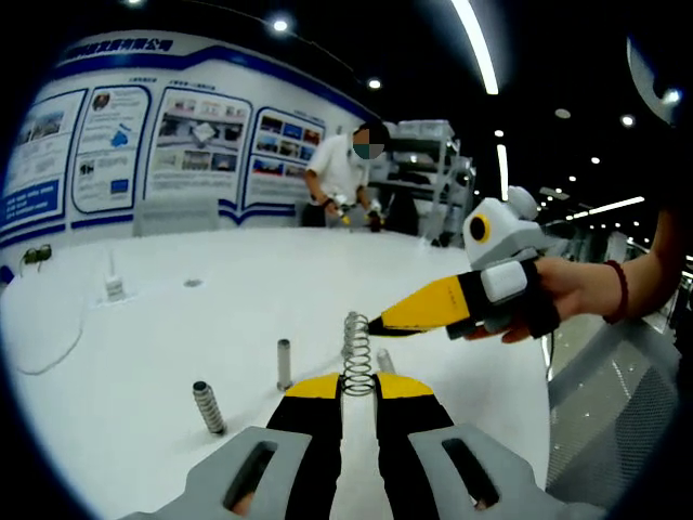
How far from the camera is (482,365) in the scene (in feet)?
0.882

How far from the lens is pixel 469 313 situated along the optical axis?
0.393ft

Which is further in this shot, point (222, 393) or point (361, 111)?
point (361, 111)

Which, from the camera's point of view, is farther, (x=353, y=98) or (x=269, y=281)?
(x=353, y=98)

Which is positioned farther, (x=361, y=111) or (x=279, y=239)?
(x=361, y=111)

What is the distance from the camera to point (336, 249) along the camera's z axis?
0.868 meters

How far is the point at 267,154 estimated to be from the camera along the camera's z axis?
208.9 cm

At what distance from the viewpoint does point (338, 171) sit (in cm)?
145.6

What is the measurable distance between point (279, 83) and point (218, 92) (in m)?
0.727

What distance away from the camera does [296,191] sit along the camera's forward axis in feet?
8.366

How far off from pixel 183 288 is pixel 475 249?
466 mm

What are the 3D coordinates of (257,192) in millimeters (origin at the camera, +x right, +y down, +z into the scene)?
(-982, -762, 2154)

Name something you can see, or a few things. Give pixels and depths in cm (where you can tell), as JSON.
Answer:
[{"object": "spring", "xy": [357, 355]}, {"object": "blue-headed wall boards", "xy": [196, 134], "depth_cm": 142.7}]

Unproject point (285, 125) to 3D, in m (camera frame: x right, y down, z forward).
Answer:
(-0.729, -1.538, 2.100)

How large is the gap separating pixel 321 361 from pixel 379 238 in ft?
3.711

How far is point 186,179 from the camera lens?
5.008 feet

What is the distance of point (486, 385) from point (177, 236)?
1.047 meters

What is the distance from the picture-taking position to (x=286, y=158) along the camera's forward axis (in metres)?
2.285
